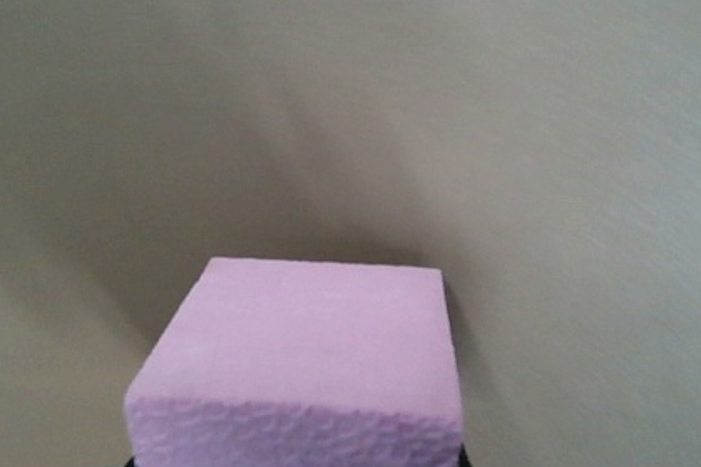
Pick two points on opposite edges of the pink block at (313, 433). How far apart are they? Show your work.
True size ≈ 5.8 cm
Edges: (131, 433), (460, 433)
Size in the image = 460 − 131 = 329 px
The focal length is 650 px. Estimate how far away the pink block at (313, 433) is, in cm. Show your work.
Distance from the camera = focal length × true size ÷ size in the image = 650 × 5.8 ÷ 329 = 11.5 cm
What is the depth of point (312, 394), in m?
0.111
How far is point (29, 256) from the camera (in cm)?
19.6
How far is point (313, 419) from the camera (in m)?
0.110
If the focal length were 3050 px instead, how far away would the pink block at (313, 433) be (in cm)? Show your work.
Distance from the camera = focal length × true size ÷ size in the image = 3050 × 5.8 ÷ 329 = 53.8 cm
